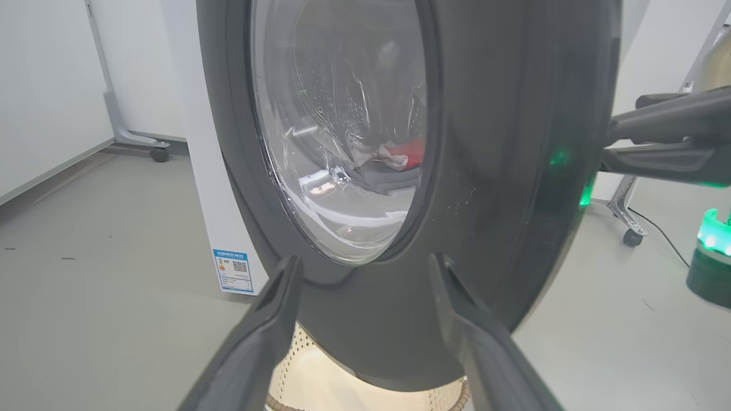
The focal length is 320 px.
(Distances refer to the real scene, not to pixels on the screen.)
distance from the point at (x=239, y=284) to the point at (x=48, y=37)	31.3 in
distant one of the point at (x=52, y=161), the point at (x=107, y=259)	the point at (x=52, y=161)
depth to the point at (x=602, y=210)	43.0 in
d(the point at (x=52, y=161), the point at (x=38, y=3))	14.6 in
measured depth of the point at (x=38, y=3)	28.0 in
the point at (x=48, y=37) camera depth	29.7 in
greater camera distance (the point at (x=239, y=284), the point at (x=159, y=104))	the point at (x=159, y=104)
